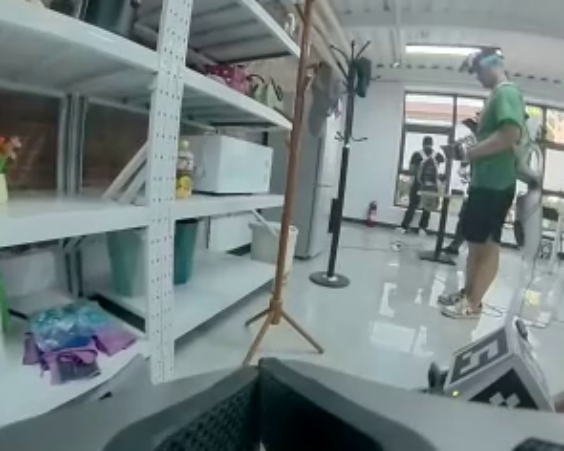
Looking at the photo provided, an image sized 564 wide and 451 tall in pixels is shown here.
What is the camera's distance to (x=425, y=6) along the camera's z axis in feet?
9.011

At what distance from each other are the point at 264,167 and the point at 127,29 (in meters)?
0.969

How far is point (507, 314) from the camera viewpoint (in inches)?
70.05

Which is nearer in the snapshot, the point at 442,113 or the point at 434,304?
the point at 434,304

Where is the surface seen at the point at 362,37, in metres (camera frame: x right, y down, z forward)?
(1.190, -2.721, 3.703)

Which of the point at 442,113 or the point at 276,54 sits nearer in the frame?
the point at 276,54

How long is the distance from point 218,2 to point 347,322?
1.671 meters

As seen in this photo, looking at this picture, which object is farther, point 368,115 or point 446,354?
point 368,115

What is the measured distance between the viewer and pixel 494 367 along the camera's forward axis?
0.534ft

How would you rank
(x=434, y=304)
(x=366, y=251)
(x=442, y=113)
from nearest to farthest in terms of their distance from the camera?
(x=434, y=304), (x=366, y=251), (x=442, y=113)

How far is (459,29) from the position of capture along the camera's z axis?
2762mm

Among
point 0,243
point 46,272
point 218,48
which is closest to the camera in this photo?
point 0,243

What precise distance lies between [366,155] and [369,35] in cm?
205.3

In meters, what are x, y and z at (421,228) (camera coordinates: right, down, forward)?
(2.456, 0.047, 4.845)

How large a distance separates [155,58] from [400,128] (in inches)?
198.69

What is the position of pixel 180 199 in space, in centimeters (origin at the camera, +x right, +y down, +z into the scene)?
(-35.7, -9.2, 97.6)

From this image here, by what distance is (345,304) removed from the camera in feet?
5.700

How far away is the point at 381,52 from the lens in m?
4.182

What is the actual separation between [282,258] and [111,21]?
940mm

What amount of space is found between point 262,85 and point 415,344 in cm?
152.1

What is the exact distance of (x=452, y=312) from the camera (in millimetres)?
1749

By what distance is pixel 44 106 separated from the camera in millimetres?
902

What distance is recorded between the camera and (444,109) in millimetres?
4687
